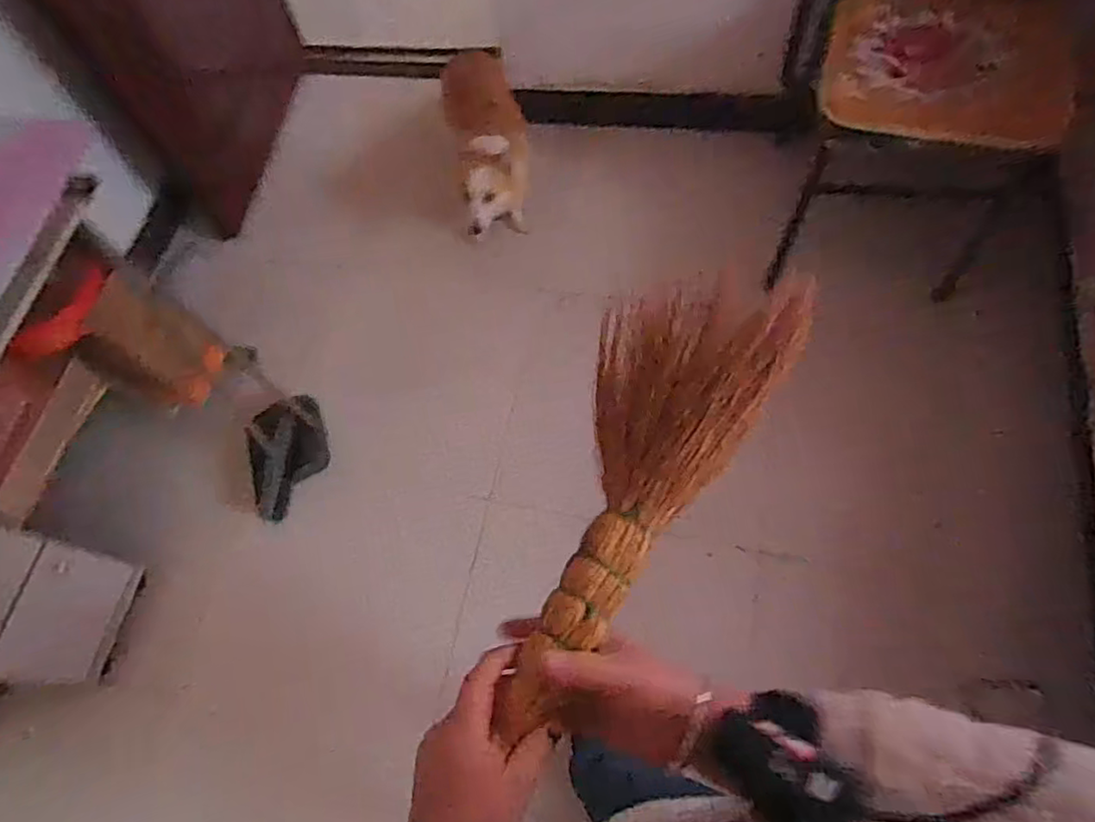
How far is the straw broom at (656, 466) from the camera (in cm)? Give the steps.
Edge pixels: (804, 280), (506, 748)
Physical span ≈ 39.7 cm
Apparent span = √((804 − 506)² + (748 − 280)²) = 555 px
Focal length ≈ 610 px
Distance = focal length × physical span / apparent span = 610 × 39.7 / 555 = 43.6 cm
